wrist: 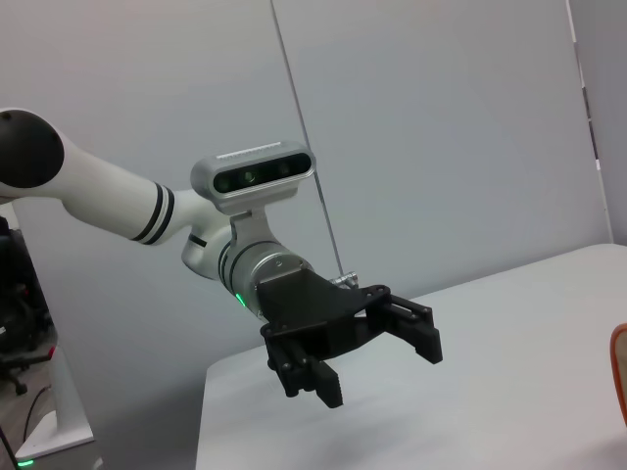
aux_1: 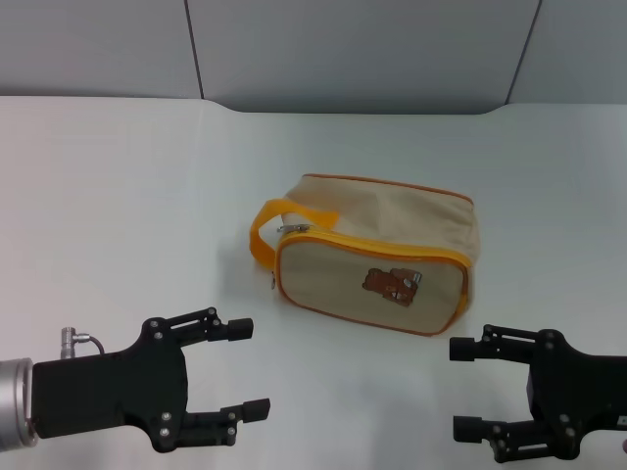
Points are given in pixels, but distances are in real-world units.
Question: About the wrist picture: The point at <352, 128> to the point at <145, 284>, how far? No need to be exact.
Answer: 15 inches.

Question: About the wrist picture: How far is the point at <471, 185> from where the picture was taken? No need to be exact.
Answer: 36 inches.

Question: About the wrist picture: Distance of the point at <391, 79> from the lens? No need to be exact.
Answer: 34 inches.

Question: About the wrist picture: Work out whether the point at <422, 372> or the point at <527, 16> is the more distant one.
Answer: The point at <527, 16>.

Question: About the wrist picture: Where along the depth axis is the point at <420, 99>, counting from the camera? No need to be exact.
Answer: 34 inches.

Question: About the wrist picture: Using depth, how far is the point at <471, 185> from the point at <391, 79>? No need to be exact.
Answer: 8 inches.

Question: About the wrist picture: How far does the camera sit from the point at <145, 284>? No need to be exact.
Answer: 34 inches.

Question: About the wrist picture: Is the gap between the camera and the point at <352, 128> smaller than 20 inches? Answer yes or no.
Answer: No.

